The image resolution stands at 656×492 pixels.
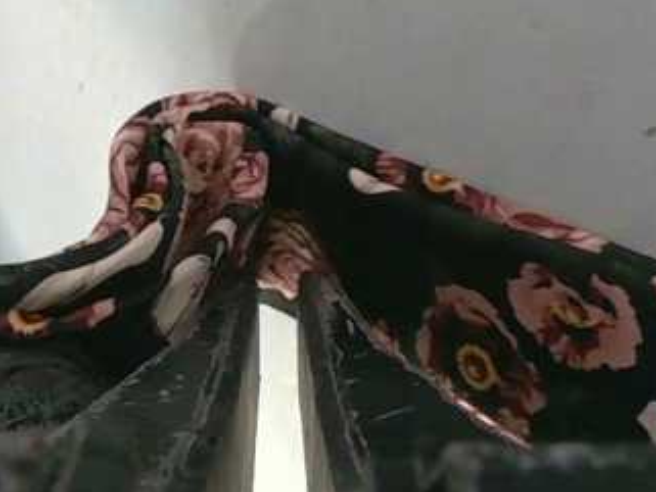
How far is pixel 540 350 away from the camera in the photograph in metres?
0.118

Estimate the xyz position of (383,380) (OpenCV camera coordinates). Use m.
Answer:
(0.006, 0.014, 0.096)

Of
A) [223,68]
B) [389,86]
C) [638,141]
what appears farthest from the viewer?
[223,68]

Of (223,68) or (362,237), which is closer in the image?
(362,237)

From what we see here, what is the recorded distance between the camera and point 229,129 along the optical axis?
14.5 cm

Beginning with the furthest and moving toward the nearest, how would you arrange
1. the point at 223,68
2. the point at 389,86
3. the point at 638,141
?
1. the point at 223,68
2. the point at 389,86
3. the point at 638,141

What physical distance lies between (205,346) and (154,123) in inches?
1.84

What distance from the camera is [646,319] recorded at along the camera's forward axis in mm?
107

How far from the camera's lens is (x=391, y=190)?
0.131 m

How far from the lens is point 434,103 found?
12.7cm

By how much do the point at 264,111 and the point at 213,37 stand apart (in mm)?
18

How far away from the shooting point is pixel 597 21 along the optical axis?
0.105m

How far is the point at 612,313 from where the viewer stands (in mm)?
110

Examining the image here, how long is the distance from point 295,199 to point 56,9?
3.23 inches

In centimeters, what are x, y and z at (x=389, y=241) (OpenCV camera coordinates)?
(0.9, -0.1, 13.2)

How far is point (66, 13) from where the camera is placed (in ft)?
0.607

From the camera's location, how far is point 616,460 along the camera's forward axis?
36 mm

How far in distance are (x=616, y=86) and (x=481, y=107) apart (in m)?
0.020

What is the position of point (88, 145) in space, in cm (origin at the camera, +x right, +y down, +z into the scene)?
(-5.6, -2.3, 20.1)

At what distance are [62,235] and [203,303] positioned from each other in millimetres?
116

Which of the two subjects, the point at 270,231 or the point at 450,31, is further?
the point at 270,231

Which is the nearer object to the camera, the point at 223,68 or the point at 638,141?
the point at 638,141
